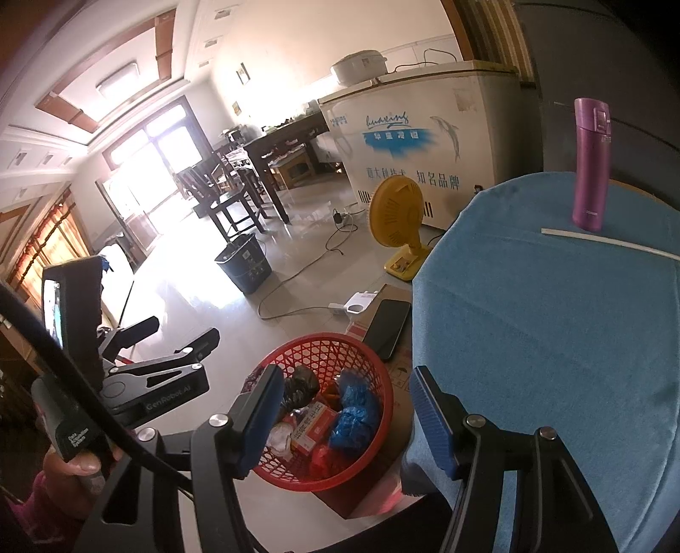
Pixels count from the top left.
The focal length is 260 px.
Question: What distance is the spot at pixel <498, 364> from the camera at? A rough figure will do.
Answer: 0.20 m from the camera.

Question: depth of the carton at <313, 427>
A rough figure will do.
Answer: Its depth is about 0.30 m.

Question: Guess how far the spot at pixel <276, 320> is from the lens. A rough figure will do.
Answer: 1.31 m, roughly.

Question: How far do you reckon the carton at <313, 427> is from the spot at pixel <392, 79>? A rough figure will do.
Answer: They're about 1.16 m apart.

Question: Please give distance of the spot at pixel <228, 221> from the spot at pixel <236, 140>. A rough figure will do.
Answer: Around 2.26 m, point to point.

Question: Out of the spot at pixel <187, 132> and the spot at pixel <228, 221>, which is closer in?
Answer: The spot at pixel <228, 221> is closer to the camera.

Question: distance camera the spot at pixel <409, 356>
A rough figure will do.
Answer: It's 0.44 m away.

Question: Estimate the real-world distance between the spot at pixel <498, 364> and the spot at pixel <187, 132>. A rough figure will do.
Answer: Somewhere around 5.49 m.

